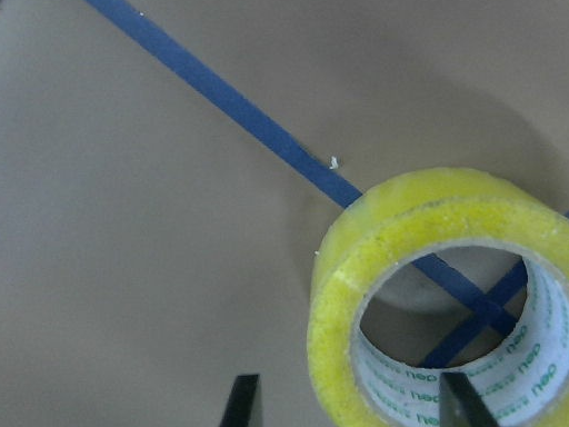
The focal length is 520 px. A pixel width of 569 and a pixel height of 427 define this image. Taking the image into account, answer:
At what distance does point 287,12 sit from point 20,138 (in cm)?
12.0

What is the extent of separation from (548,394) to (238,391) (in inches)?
4.76

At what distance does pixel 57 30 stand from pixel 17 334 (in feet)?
0.45

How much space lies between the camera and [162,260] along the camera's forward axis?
0.23 meters

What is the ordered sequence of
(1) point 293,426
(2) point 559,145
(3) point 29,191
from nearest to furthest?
(2) point 559,145
(3) point 29,191
(1) point 293,426

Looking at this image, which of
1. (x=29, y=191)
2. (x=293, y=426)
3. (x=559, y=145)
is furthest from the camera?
(x=293, y=426)

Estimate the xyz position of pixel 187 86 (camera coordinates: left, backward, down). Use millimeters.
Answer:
(38, -206, -50)

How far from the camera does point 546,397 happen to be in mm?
189

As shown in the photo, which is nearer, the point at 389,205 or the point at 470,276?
the point at 389,205

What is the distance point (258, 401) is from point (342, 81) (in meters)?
0.12

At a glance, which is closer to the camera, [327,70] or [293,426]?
[327,70]

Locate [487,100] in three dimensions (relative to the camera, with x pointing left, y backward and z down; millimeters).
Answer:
(-79, -199, -44)

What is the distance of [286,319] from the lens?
232mm

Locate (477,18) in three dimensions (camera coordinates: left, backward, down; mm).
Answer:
(-72, -191, -73)

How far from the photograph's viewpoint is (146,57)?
8.04 inches

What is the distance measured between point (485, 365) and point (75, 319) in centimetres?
18.5

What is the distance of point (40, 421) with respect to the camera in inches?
10.14

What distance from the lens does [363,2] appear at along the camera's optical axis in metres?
0.19

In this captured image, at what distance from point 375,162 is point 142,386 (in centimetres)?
15.0

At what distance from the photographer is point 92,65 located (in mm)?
207

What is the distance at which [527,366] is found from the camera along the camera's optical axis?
20.5 centimetres

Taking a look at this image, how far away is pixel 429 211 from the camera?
0.17 m

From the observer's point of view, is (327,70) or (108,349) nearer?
(327,70)
